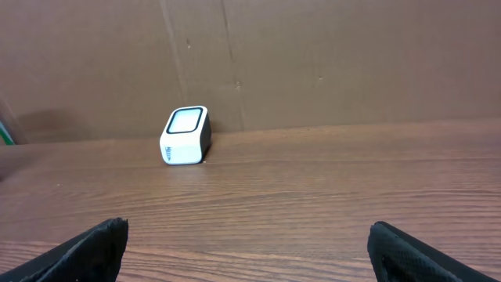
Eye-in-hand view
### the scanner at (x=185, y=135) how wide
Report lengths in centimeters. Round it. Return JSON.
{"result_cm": 11}

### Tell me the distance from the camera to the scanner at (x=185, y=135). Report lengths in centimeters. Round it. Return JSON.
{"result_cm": 52}

